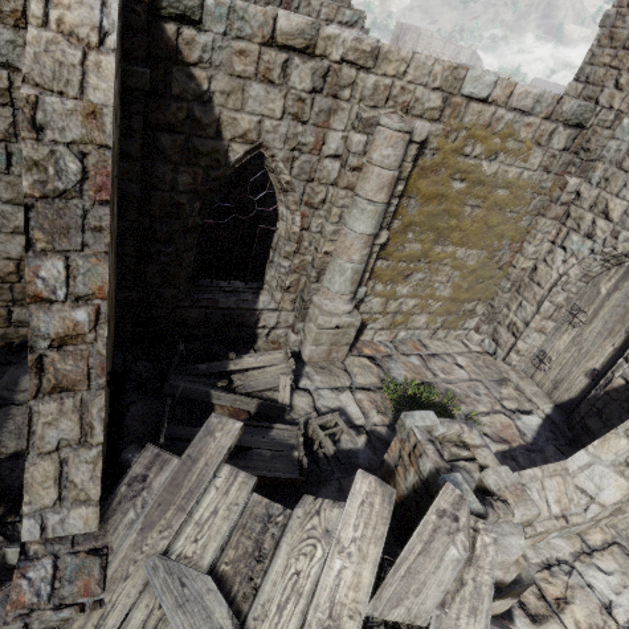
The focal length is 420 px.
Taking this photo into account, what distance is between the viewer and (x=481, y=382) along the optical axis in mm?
10538

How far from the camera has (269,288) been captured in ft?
29.0

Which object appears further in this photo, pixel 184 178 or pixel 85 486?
pixel 184 178

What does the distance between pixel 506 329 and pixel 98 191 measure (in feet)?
33.7

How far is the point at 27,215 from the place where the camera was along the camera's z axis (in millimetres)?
3571

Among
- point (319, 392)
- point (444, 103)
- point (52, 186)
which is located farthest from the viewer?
point (319, 392)

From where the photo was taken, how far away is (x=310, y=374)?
8.96 metres

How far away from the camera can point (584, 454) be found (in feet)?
24.5

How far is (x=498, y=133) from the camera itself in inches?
322

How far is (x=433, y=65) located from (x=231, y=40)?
337 cm

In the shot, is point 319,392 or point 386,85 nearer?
point 386,85

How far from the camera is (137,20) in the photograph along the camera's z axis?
499cm

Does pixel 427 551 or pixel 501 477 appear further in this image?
pixel 501 477

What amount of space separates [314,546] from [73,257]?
372 cm

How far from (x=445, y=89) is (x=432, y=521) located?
6.65 m

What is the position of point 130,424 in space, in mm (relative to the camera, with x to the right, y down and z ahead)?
(-3008, 1773, 6749)

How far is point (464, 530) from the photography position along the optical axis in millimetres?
4248

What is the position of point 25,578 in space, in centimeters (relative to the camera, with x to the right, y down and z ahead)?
(-275, 249, 394)

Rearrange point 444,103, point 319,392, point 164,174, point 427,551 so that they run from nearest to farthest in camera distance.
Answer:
point 427,551
point 164,174
point 444,103
point 319,392

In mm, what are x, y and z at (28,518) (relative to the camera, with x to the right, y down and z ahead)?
(-2908, 2060, 4174)

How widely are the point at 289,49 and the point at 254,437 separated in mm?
5951

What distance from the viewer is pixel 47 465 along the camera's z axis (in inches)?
167

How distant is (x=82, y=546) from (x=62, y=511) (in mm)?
405
